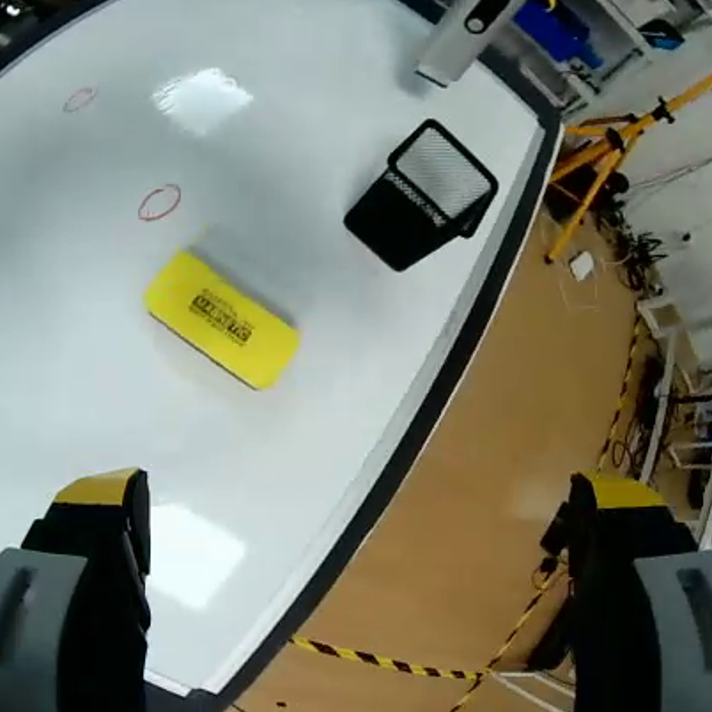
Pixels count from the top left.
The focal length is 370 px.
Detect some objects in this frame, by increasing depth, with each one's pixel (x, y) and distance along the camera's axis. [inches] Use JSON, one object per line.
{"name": "yellow whiteboard eraser", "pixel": [188, 296], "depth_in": 9.2}
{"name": "black mesh pen holder", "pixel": [404, 195], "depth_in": 10.0}

